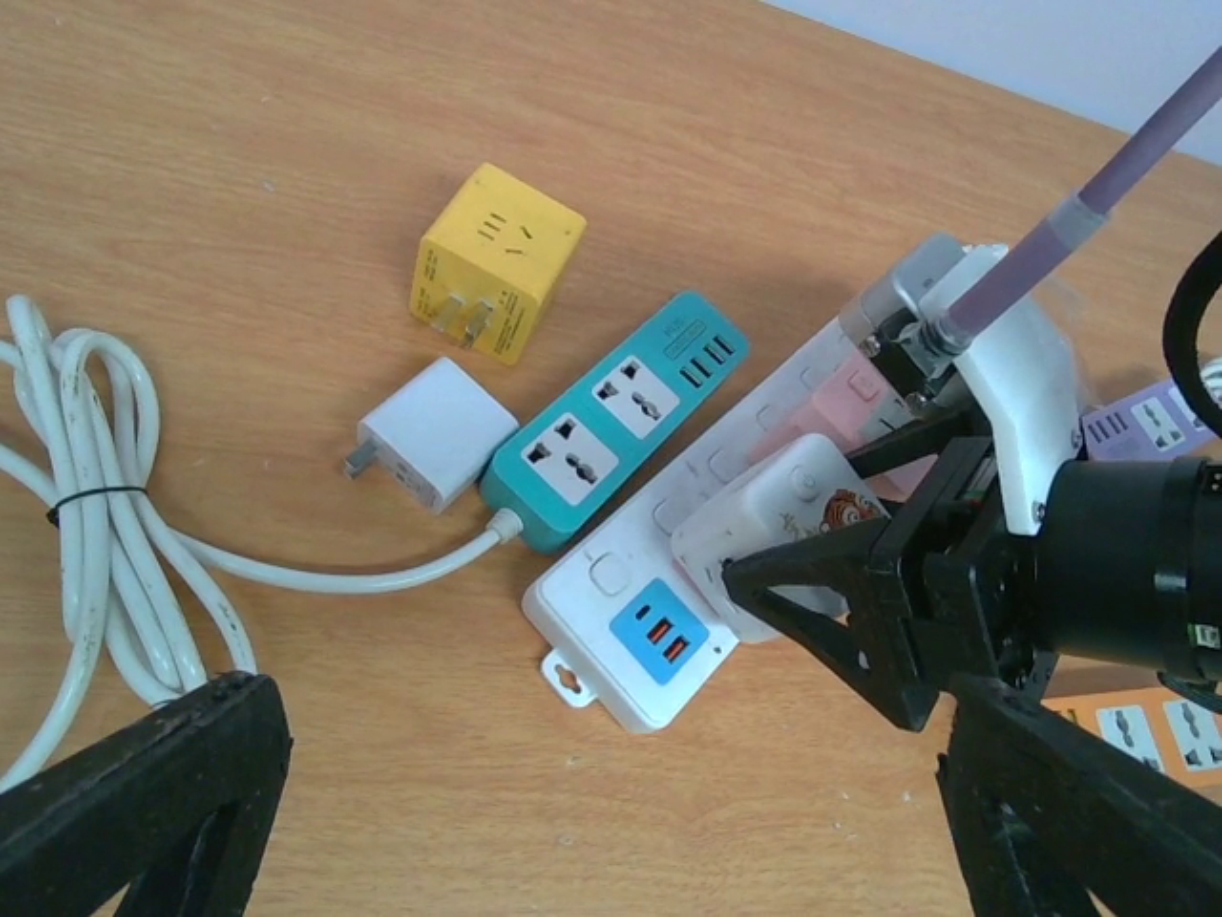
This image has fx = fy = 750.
To pick up the adapter seen at (x=558, y=469), how wide is it across? No need to be exact.
=> Approximately 47mm.
From this photo, how wide is the plug seen at (x=493, y=256)? No need to be exact.
=> Approximately 60mm.
Where along the depth axis is the adapter seen at (x=558, y=469), counting from the camera? No need to be exact.
=> Approximately 327mm.
Tell me the distance between the camera and the plug seen at (x=493, y=256). No need to be exact.
=> Approximately 328mm.
